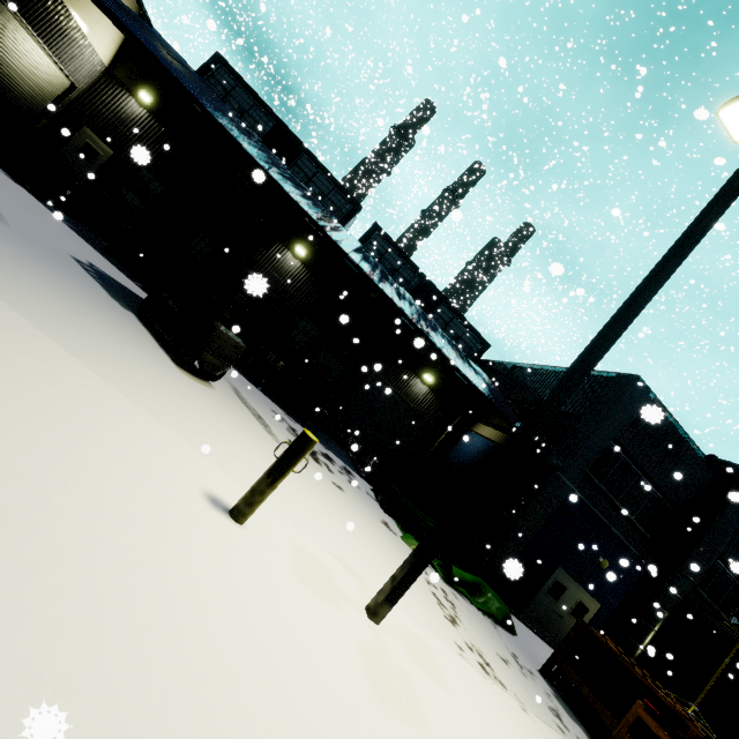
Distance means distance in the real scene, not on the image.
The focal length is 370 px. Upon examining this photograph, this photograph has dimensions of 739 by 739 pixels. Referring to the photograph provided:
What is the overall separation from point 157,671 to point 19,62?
20874 mm

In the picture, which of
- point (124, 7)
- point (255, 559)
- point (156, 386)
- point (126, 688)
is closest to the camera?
point (126, 688)

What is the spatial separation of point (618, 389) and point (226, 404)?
48.0ft

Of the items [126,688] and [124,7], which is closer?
[126,688]

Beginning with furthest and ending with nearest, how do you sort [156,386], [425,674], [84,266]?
[84,266] → [156,386] → [425,674]

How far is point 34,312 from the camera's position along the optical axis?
15.5 ft

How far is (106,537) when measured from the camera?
2.42 metres

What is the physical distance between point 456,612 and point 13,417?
28.7ft

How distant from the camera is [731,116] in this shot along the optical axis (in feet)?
20.7

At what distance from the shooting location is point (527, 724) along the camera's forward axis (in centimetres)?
537

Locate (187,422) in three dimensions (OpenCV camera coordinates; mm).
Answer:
(-2726, 788, 5539)

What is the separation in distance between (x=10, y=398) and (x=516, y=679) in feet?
31.1

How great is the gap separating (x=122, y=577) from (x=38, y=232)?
914 cm

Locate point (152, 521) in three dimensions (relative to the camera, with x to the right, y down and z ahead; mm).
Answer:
(-1688, 1184, 2881)

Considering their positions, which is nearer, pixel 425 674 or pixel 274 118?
pixel 425 674

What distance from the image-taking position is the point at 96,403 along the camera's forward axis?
3697 millimetres

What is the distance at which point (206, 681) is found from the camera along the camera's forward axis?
83.1 inches

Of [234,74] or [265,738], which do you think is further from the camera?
[234,74]

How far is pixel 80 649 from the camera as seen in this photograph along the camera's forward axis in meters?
1.76

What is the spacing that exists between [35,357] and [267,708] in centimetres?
363

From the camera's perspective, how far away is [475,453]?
63.0 ft

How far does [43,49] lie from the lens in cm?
1391

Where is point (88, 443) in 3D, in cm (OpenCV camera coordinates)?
(-235, 62, 308)
